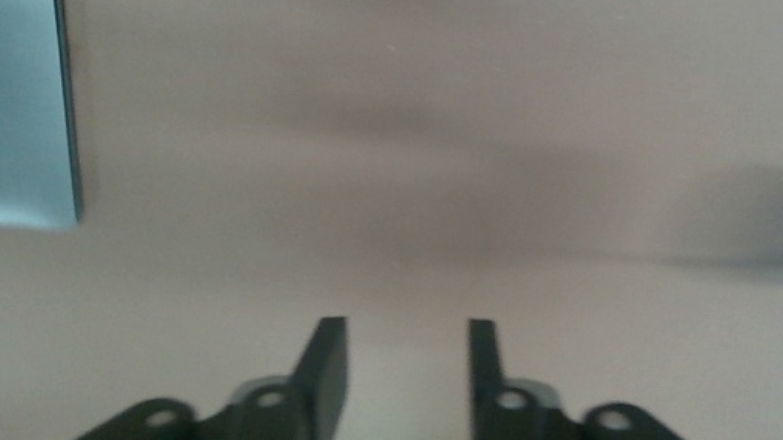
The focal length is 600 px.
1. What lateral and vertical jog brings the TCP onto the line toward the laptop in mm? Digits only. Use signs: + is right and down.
[-295, -65]
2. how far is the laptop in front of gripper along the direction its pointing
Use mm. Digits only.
263
